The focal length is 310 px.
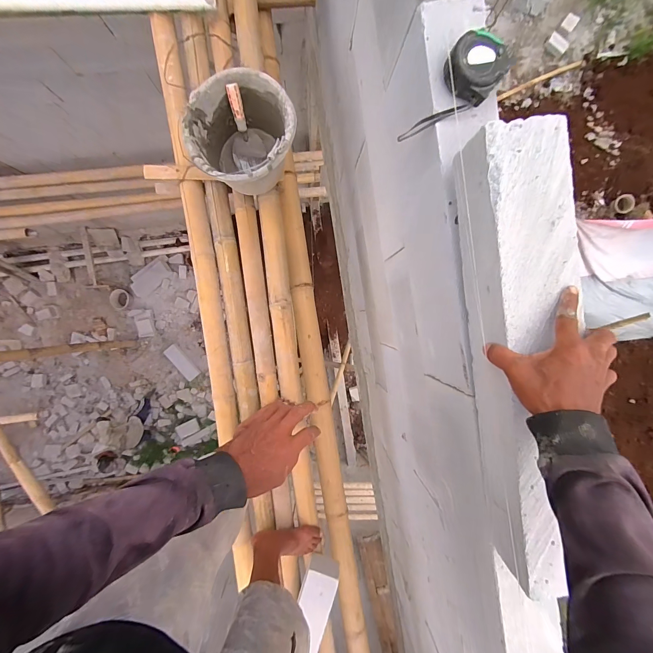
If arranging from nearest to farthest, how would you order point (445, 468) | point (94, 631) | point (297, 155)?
point (94, 631) → point (445, 468) → point (297, 155)

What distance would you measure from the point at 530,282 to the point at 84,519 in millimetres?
520

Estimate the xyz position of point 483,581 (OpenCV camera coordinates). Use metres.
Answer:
(0.273, 0.443, 0.541)

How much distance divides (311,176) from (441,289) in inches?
97.26

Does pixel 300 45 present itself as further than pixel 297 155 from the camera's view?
No

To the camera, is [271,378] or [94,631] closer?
[94,631]

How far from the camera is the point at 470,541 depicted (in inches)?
22.56

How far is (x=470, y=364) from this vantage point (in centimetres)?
47.2

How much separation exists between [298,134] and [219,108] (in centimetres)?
178.0

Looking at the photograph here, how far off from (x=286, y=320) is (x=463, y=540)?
2.329ft

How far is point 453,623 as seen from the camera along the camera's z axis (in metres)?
0.744

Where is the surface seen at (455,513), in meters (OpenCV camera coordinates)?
(0.259, 0.376, 0.627)

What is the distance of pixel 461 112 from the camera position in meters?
0.460

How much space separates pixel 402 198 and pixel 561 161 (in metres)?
0.308

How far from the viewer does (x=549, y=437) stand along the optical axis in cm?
30.9

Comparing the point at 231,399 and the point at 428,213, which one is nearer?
the point at 428,213

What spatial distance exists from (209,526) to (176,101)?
110.7cm

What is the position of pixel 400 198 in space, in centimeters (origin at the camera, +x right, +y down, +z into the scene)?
(15.4, -26.6, 64.5)

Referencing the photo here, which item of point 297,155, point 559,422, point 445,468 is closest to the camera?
point 559,422

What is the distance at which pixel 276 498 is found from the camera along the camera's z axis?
1.030 meters

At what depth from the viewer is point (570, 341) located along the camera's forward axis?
0.334 metres

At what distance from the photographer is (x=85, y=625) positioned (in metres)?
0.344

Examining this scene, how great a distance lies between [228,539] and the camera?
0.521m
